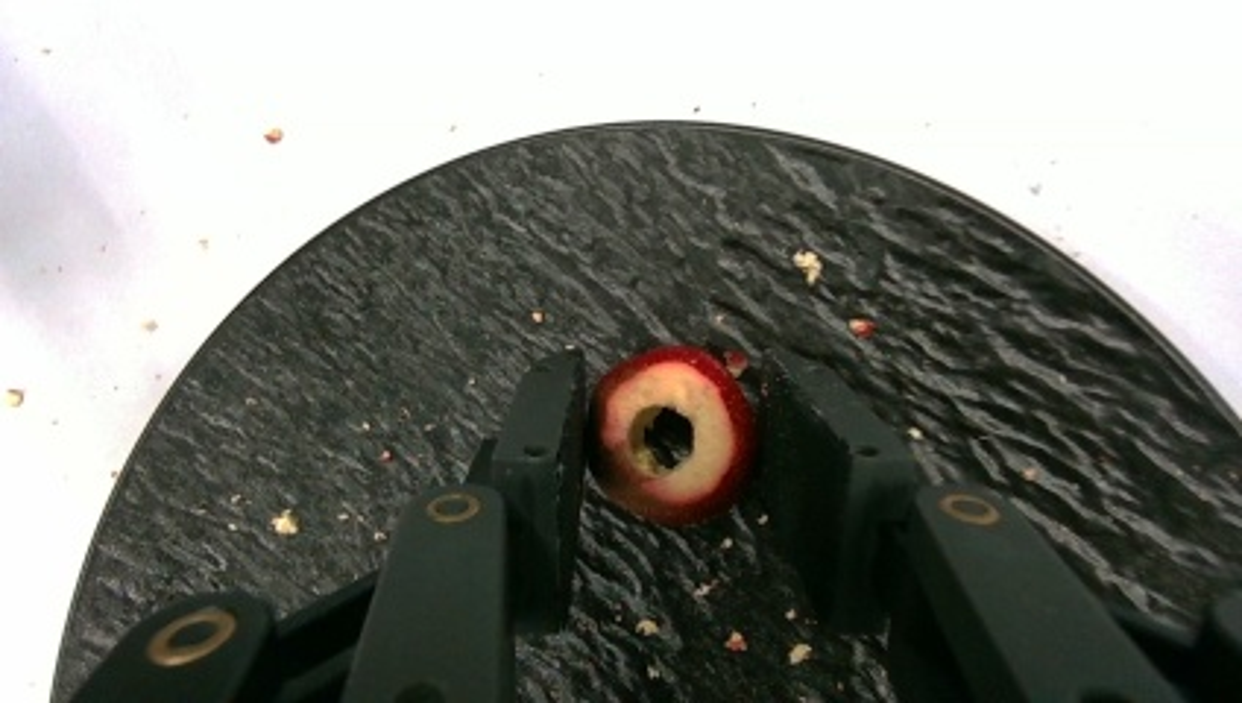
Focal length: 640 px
- What gripper opening do I need for the cored red apple slice?
- roughly 0.021 m
- Please tell me the depth of the black plate as seen from the camera.
- roughly 0.118 m
- depth of the cored red apple slice
- roughly 0.084 m
- Give an estimate of the distance between the black plate at pixel (628, 227) and the cored red apple slice at pixel (669, 408).
- roughly 0.046 m
